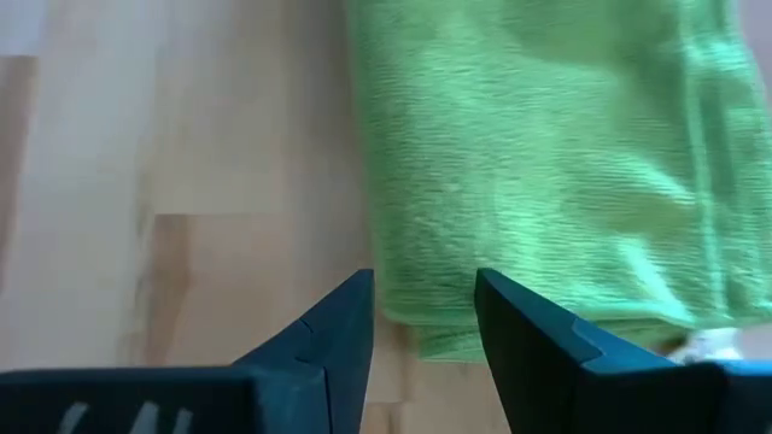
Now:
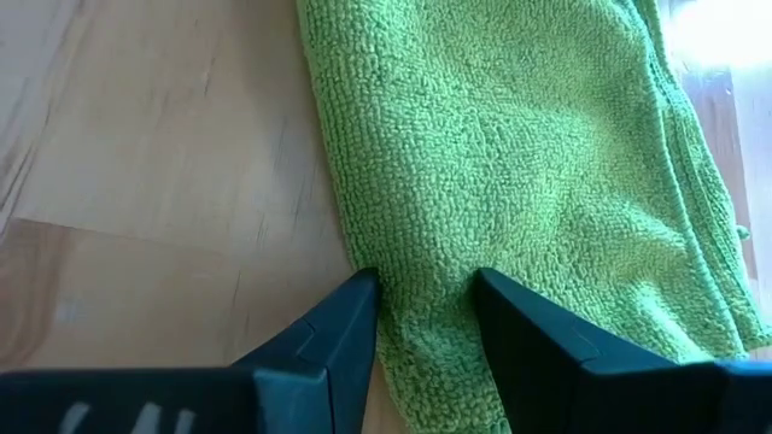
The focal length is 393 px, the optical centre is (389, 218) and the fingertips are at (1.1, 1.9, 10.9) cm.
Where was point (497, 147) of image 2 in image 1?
[506, 108]
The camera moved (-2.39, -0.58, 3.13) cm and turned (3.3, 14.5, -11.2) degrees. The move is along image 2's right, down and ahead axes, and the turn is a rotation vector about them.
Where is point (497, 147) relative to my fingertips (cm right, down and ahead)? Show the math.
In image 1: (506, 108)
Lens distortion: small
Corrected for the turn = (506, 108) rotated by (-3.3, -14.5, 11.2) degrees = (419, 150)
Parallax in x = 419 − 497 = -78 px
Pixels from centre = 419 − 389 = 30 px
Depth = (focal length × move right − pixels from centre × move ahead) / parallax = (393 × (-2.39) − 30 × 3.13) / (-78) = (-939.27 − 93.9) / (-78) = -1033.17 / (-78) = 13.2 cm
Right of the camera = (x − centre x) × depth / focal length = (497 − 389) × 13.2 / 393 = 3.6 cm
Down from the camera = (y − centre y) × depth / focal length = (147 − 218) × 13.2 / 393 = -2.4 cm
Offset = (right, down, depth) − fingertips = (3.6, -2.4, 13.2) − (1.1, 1.9, 10.9) = (2.5, -4.3, 2.3) cm
Between the fingers? no
